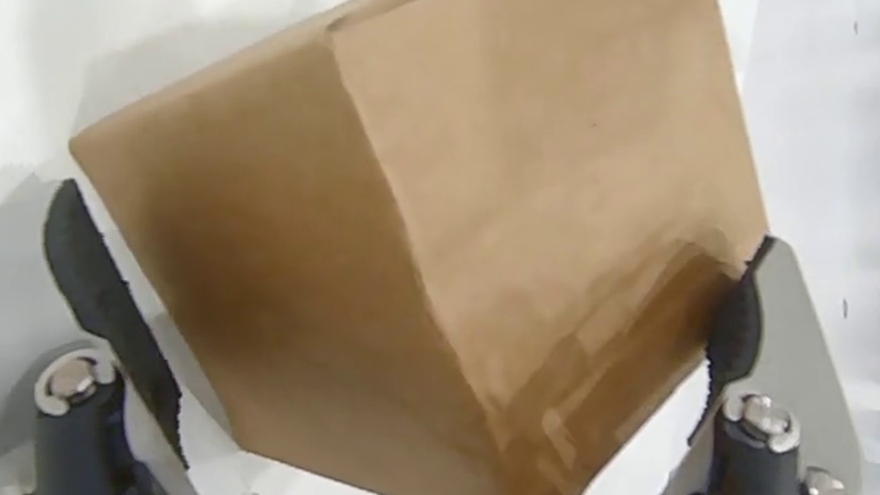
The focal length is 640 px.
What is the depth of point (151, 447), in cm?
8.3
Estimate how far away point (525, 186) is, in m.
0.09
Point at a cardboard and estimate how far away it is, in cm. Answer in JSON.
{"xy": [440, 236], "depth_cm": 8.4}
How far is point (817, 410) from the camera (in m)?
0.08
